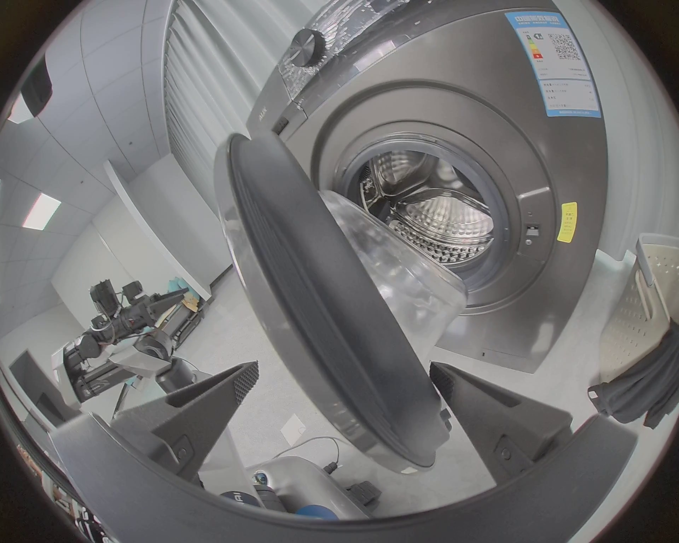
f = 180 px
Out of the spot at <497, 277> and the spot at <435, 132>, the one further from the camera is the spot at <497, 277>.
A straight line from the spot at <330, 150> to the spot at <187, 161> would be 3238 mm long.
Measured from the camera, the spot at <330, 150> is 292 mm away.
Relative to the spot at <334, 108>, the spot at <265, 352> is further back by 780 mm.
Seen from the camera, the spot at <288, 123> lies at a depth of 284 mm.
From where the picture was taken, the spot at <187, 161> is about 2035 mm away.
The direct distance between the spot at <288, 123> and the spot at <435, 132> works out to 266 mm.
